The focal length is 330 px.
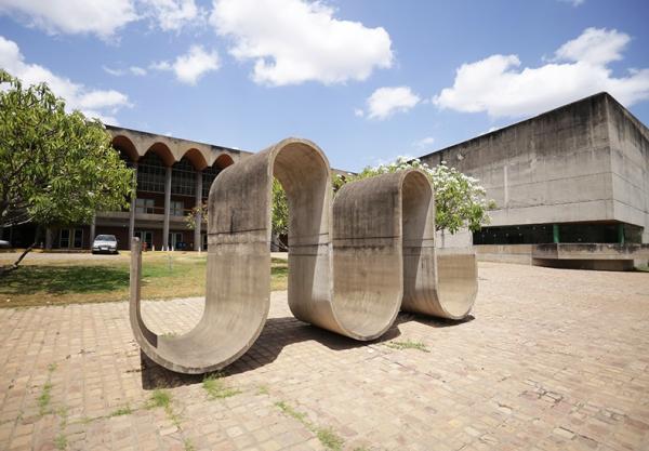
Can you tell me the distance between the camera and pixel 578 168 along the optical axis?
2752cm

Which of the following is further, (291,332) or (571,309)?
(571,309)

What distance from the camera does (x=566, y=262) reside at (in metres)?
27.2

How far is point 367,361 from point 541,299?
9.36m

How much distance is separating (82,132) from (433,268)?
12.9 meters

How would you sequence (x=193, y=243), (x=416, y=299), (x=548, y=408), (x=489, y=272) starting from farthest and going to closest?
(x=193, y=243)
(x=489, y=272)
(x=416, y=299)
(x=548, y=408)

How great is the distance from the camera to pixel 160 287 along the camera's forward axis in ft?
41.0

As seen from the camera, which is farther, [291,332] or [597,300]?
[597,300]

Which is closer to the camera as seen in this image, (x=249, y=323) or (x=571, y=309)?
(x=249, y=323)

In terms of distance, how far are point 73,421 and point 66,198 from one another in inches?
426

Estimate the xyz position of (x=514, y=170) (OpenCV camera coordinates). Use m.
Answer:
(18.15, -5.27, 31.75)

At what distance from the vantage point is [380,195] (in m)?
6.81

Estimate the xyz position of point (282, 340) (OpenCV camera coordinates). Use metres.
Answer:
(-0.77, 2.12, 6.13)

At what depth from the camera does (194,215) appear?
4247 cm

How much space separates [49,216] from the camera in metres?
12.6

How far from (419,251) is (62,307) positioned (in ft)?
29.9

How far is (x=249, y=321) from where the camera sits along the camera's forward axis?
15.9 feet

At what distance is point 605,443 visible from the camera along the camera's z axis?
3.07 meters

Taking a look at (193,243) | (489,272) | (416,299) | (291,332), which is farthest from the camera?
(193,243)

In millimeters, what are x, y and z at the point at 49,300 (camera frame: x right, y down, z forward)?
(-7720, 2093, 9312)

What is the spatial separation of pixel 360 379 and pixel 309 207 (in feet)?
10.1

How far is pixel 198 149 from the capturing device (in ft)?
134

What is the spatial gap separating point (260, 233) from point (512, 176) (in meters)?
33.4
